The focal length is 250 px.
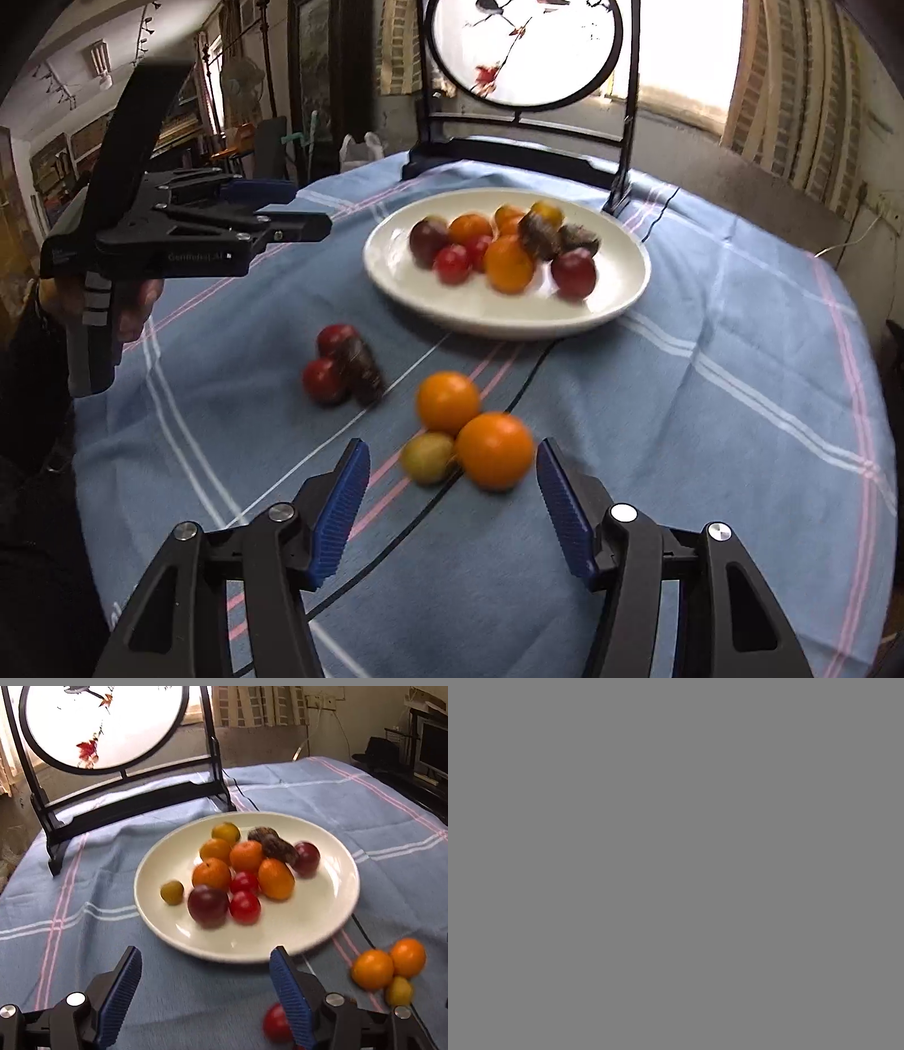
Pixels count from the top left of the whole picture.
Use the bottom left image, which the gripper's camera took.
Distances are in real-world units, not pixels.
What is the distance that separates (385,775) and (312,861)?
1.174 m

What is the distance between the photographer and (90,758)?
0.355 m

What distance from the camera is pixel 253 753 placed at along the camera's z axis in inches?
44.36

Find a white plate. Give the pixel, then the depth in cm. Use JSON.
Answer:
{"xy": [330, 907], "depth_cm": 24.2}

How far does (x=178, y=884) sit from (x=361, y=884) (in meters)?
0.224

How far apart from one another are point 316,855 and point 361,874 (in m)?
0.080

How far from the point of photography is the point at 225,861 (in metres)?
0.304

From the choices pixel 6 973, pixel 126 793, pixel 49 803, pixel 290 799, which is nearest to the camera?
pixel 6 973

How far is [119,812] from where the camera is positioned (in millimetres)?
428

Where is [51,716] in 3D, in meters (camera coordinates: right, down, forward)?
(-0.277, -0.263, 0.280)

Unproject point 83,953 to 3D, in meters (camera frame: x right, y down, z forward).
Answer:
(-0.145, 0.087, 0.214)

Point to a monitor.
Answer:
(446, 749)

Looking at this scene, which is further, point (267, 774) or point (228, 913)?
point (267, 774)

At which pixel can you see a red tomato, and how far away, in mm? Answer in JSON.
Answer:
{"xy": [276, 1023], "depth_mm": 145}

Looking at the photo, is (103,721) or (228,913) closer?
(228,913)

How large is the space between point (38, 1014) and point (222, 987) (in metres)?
0.160

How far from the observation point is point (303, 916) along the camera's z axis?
0.794 ft

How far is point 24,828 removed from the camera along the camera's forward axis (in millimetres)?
930

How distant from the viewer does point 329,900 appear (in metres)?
0.251

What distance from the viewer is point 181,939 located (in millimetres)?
220
